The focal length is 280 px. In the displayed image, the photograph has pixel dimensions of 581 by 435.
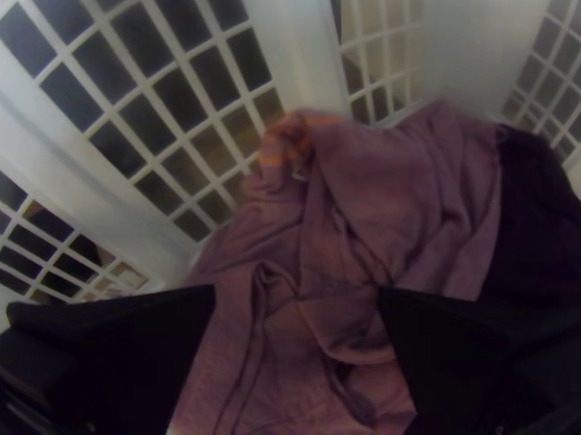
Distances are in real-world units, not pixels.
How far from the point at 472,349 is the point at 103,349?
0.083 m

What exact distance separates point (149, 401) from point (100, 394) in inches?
0.79

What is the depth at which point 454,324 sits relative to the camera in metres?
0.058

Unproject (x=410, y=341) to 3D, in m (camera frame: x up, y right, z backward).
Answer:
(-0.041, 0.039, -0.079)

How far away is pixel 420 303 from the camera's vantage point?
75 mm

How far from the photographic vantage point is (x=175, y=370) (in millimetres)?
70

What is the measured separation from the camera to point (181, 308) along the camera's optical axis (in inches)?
3.08

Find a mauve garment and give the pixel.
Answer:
(403, 177)

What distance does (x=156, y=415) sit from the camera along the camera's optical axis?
0.056 metres

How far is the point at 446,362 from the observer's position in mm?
59

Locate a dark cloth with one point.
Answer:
[537,217]

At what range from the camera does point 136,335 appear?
0.056 m

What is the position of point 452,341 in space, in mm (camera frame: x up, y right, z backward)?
(-32, 41, -58)

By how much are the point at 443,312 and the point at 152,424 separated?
0.086 m

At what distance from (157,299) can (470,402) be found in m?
0.088

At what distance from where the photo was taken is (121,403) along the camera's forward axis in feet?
0.148
